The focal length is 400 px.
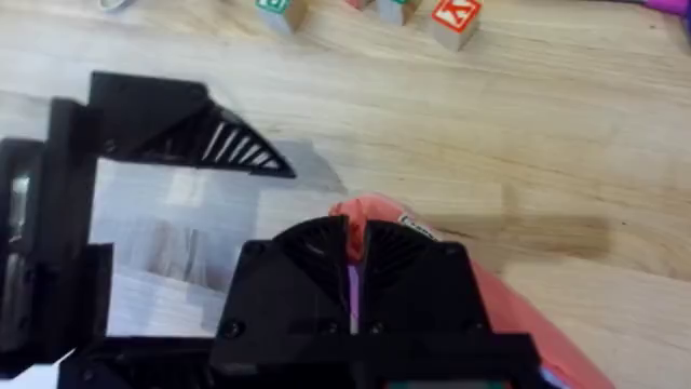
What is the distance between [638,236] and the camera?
0.290 meters

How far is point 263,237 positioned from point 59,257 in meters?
0.176

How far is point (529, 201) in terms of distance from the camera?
0.307m

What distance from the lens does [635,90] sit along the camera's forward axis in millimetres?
309

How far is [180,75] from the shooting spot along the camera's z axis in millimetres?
379

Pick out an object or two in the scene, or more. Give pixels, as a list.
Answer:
- bag (518, 313)

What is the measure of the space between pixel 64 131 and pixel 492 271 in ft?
0.922

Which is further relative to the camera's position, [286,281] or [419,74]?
[419,74]

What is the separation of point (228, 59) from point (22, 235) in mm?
253

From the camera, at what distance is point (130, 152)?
0.188 m

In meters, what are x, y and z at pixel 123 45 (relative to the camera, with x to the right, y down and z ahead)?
(-0.228, -0.144, 0.396)

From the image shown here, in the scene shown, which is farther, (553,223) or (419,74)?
(419,74)

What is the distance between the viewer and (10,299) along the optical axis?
0.542ft

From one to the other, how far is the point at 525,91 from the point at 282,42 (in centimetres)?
21.9

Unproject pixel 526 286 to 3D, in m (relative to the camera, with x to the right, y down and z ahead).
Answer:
(0.133, 0.074, 0.297)

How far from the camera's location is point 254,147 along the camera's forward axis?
231 millimetres

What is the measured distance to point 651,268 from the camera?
28.5 cm

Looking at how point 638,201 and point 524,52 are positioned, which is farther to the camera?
point 524,52
